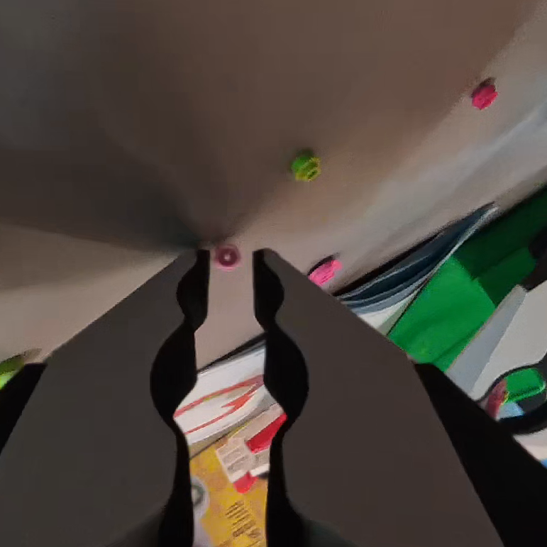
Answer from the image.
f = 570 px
Quick one: the surface at (513, 479) nearer the lens than the surface at (343, 36)? (yes/no)
yes
Need depth of the surface at (96, 287) from the camera. Round it.
The surface at (96, 287) sits about 14 cm away.
Is the camera more than 4 cm away from the surface at (63, 518)? (yes/no)
yes
What's the distance between the surface at (513, 479) and the surface at (343, 36)? Round it.
Approximately 8 cm.
Quick one: depth of the surface at (267, 161)? Round it.
I'd say 14 cm.
Find the real distance, not the image one, between the surface at (96, 287) and the surface at (63, 518). Round it.
The distance is about 8 cm.
